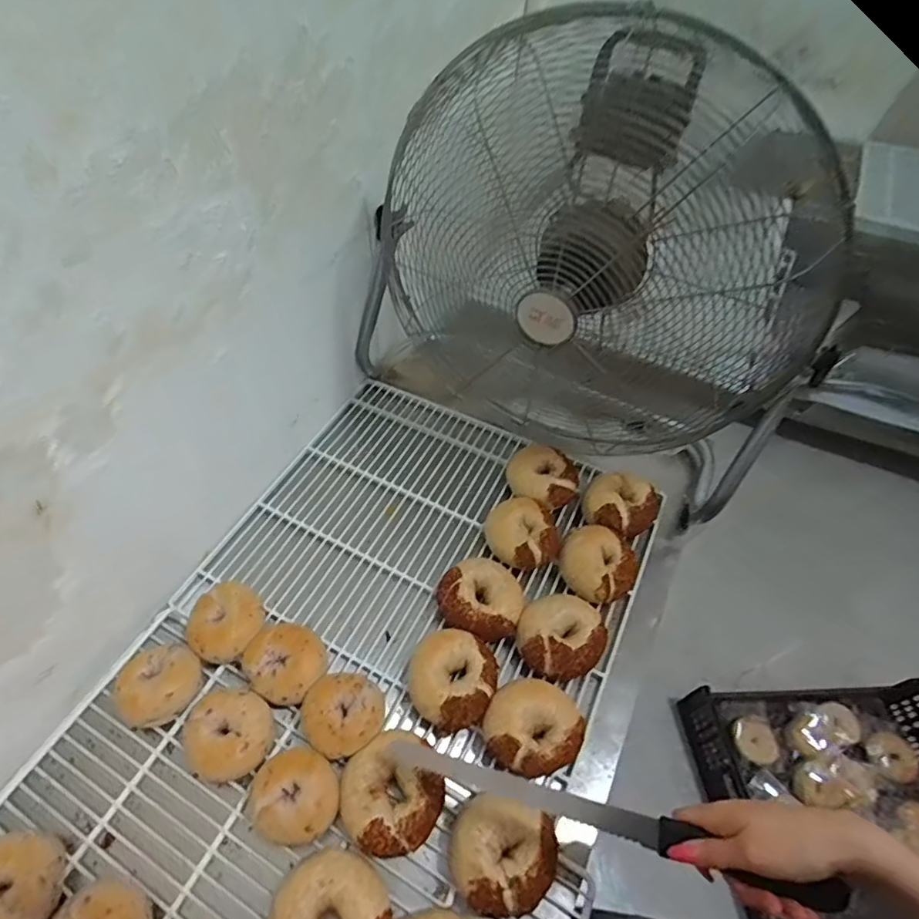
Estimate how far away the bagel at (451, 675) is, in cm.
67.8
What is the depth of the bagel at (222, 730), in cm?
64.0
